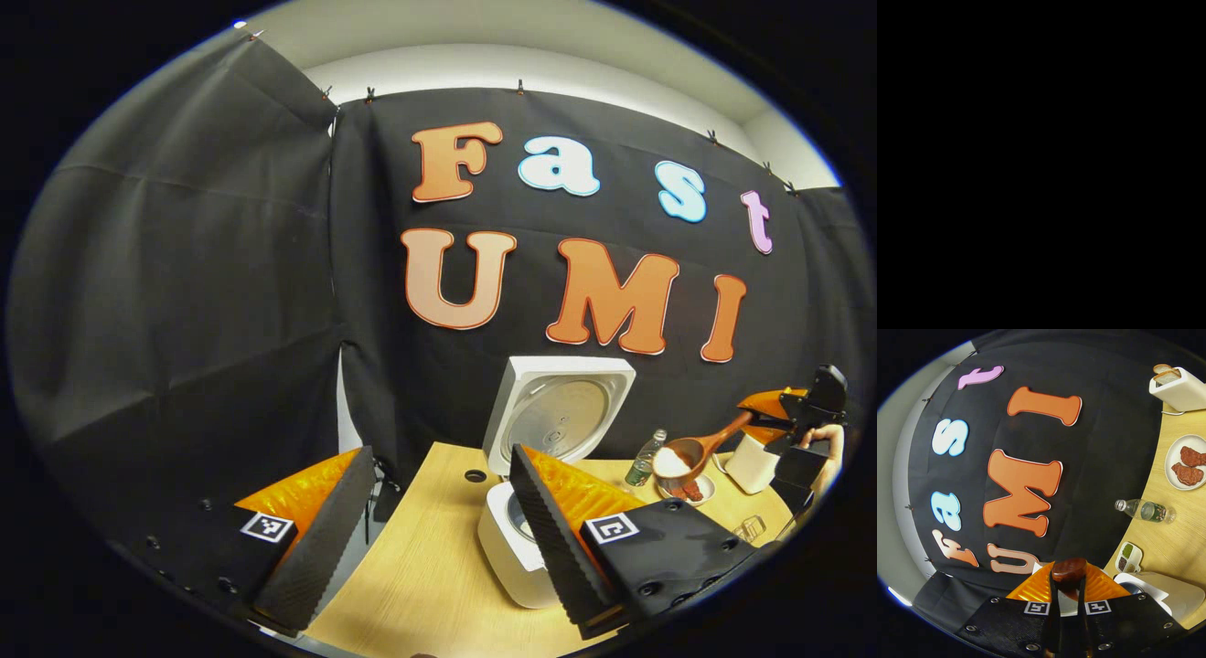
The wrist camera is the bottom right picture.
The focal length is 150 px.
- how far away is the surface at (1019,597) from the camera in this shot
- I'd say 70 millimeters.
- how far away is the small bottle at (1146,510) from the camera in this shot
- I'd say 321 millimeters.
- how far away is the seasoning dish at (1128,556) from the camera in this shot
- I'd say 506 millimeters.
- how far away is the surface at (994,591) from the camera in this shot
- I'd say 813 millimeters.
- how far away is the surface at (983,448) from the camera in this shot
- I'd say 561 millimeters.
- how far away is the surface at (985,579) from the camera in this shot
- I'd say 836 millimeters.
